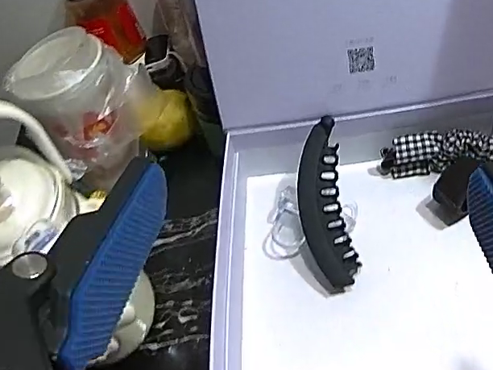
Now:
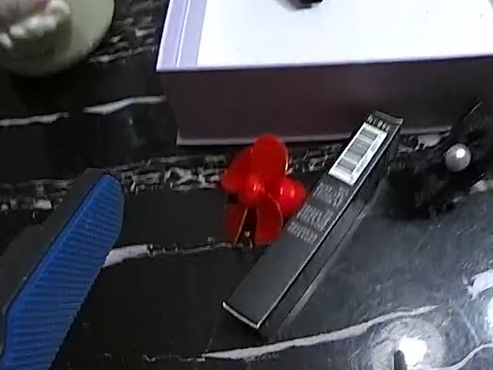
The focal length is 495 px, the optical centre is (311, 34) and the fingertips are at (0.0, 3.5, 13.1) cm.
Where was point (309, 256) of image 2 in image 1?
out of view
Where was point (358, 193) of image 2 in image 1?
out of view
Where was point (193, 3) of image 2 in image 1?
[231, 328]
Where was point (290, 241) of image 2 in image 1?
out of view
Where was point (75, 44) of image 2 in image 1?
[126, 349]
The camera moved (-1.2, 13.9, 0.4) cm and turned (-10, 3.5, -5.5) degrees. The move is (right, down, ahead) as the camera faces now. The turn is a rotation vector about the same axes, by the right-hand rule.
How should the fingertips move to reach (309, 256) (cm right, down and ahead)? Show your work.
In image 1: out of view, so can't triangulate
Estimated depth ≈ 18.9 cm
Right of the camera ≈ -0.1 cm
Down from the camera ≈ 9.1 cm
From the fingertips = (right, down, depth) - fingertips = (-0.1, 9.1, 18.9) - (0.0, 3.5, 13.1) = (-0.1, 5.6, 5.8) cm
Between the fingers? no
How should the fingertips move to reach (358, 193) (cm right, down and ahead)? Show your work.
In image 1: out of view, so can't triangulate
Estimated depth ≈ 21.3 cm
Right of the camera ≈ 2.1 cm
Down from the camera ≈ 7.1 cm
From the fingertips = (right, down, depth) - fingertips = (2.1, 7.1, 21.3) - (0.0, 3.5, 13.1) = (2.1, 3.6, 8.2) cm
Between the fingers? no
